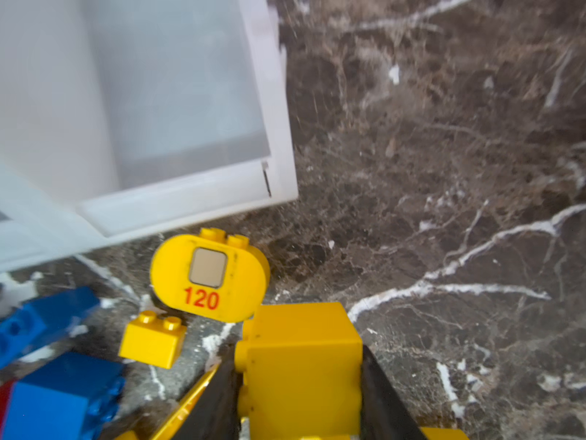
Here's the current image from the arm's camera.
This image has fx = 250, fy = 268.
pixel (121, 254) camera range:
167 mm
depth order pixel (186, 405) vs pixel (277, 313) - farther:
Pixel (186, 405)
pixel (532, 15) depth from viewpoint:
177 mm
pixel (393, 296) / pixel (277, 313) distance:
102 mm
